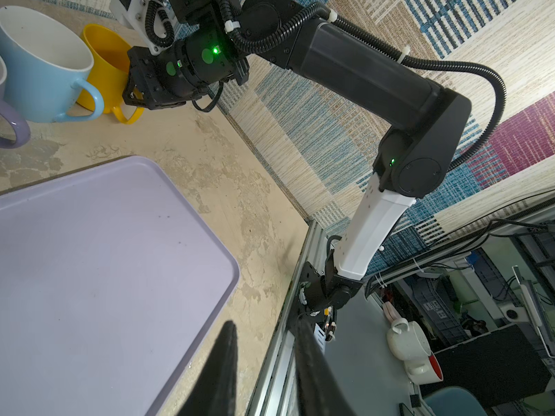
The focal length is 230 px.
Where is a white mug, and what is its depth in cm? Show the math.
Pixel: (406, 338)
Edge pixels: (389, 346), (424, 334)
Apparent size = √((424 − 389)² + (346 − 334)²) = 37 px
Physical size ≈ 11.3 cm
Distance = focal length × physical size / apparent size = 230 × 11.3 / 37 = 70.2 cm
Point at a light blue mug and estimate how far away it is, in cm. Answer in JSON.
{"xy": [32, 39], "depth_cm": 29.0}
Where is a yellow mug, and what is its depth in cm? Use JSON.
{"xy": [108, 77], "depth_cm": 34.0}
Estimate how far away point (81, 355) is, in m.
0.237
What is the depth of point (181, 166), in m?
0.474
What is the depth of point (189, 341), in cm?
31.9
